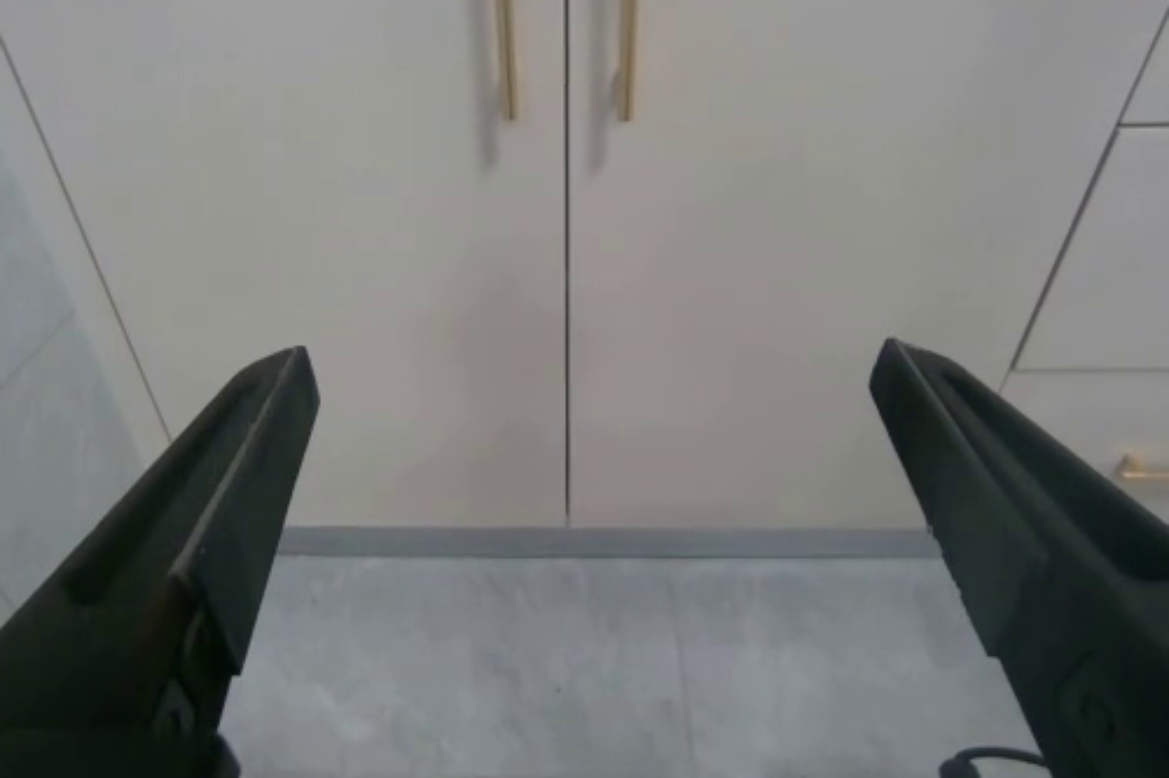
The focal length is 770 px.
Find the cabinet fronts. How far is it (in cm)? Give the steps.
Position in the image: (735, 251)
Edges: (571, 248), (1060, 248)
Span in pixels = 1060 - 571 = 489 px
Real span ≈ 40.0 cm
Depth = focal length × real span / span in pixels = 770 × 40.0 / 489 = 63.0 cm
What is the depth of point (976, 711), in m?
0.809
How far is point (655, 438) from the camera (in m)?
0.770
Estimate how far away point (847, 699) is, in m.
0.823
